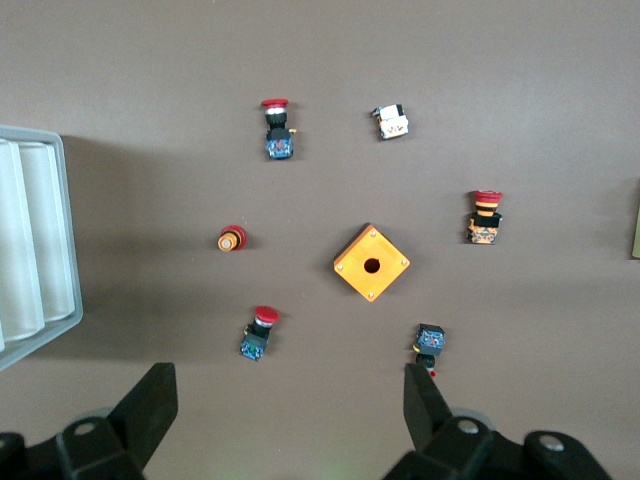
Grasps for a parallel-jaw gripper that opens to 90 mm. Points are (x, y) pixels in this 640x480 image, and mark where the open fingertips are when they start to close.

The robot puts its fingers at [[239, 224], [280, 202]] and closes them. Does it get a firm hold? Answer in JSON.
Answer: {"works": false, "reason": "misses"}

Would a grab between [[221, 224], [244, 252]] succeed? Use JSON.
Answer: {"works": true}

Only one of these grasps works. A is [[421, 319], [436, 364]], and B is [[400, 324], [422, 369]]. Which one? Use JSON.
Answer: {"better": "A", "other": "slips"}

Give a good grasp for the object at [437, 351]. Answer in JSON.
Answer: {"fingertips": [[402, 334], [452, 345]]}

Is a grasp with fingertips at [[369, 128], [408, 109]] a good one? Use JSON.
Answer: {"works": true}

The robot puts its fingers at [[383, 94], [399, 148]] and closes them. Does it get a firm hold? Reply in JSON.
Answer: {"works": true}

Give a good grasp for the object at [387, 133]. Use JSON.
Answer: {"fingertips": [[370, 129], [408, 114]]}

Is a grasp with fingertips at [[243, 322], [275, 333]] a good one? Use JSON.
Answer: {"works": true}

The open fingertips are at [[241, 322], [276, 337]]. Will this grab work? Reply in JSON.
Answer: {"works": true}

